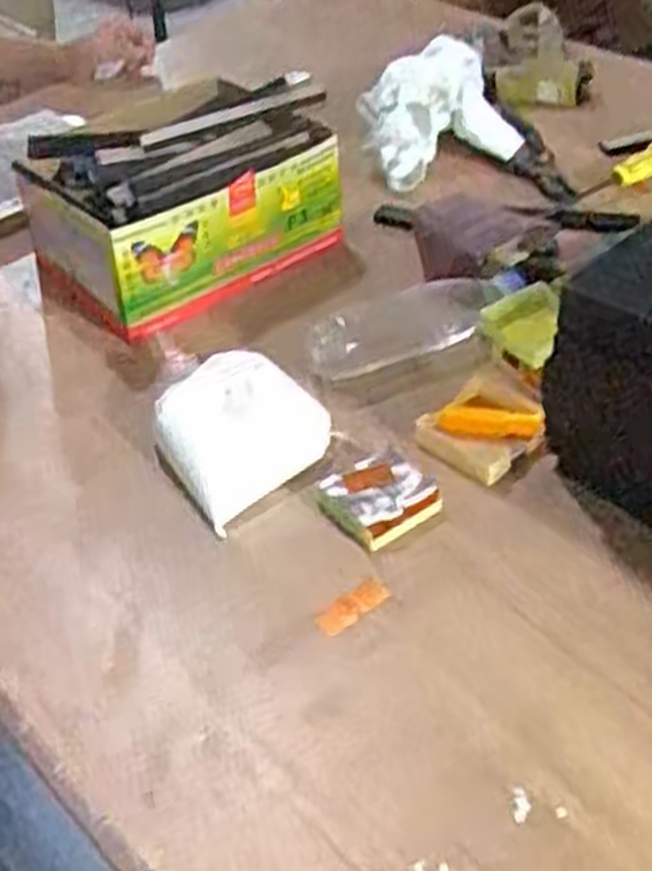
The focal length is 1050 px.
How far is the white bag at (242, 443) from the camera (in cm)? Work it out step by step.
Edges: (186, 492), (310, 392)
Actual size: about 11.6 cm
Apparent size = sqrt((310 - 186)^2 + (492 - 392)^2) = 159 px
Depth = focal length * actual size / apparent size = 1050 * 11.6 / 159 = 76.6 cm
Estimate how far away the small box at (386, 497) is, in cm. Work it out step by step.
Edges: (335, 524), (421, 470)
Actual size: about 7.0 cm
Apparent size = sqrt((421 - 335)^2 + (524 - 470)^2) = 102 px
Depth = focal length * actual size / apparent size = 1050 * 7.0 / 102 = 72.1 cm
